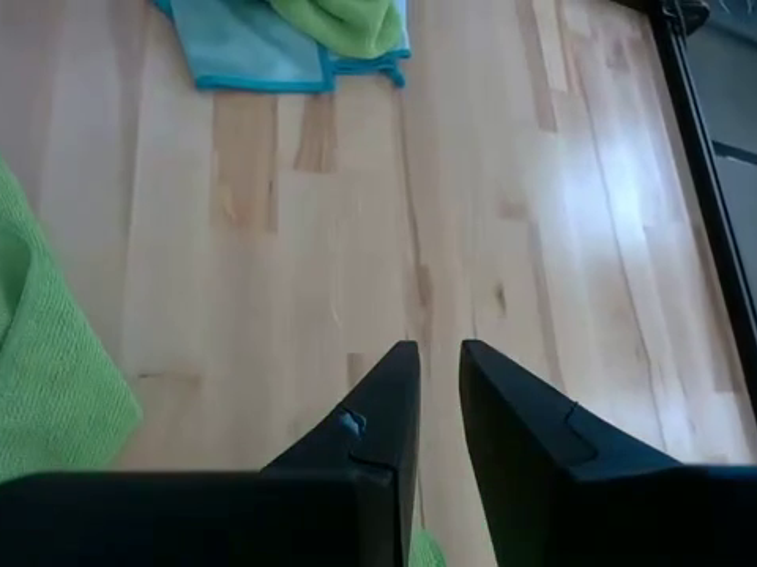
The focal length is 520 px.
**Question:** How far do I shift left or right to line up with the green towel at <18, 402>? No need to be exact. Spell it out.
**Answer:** Left eighteen centimetres

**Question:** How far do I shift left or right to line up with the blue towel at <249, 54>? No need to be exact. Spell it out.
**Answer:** Left twelve centimetres

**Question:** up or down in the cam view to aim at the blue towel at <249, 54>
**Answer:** Up

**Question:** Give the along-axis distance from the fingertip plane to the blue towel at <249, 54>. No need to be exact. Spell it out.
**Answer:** Thirty centimetres

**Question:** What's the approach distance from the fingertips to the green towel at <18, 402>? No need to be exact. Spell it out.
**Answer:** Ten centimetres

